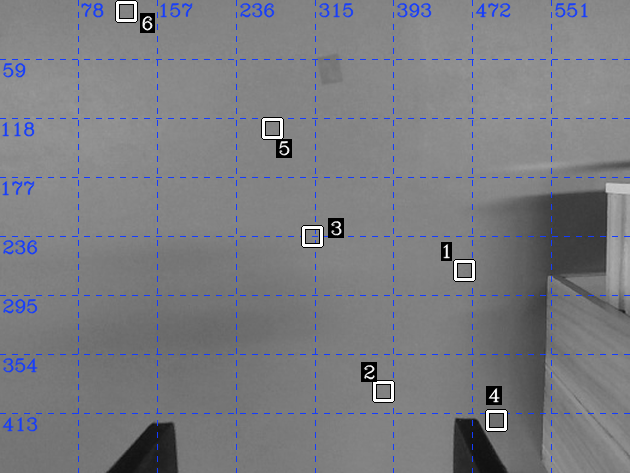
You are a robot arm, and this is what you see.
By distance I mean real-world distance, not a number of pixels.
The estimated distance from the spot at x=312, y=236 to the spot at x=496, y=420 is 0.334 m.
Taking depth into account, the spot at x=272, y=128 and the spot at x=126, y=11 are 0.201 m apart.
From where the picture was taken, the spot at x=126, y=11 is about 0.533 m away.
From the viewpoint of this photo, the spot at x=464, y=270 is 0.550 m away.
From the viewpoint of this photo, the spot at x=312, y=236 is 0.559 m away.
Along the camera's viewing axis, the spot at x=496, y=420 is 0.579 m out.
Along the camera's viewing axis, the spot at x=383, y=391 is 0.585 m out.
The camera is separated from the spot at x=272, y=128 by 0.542 m.
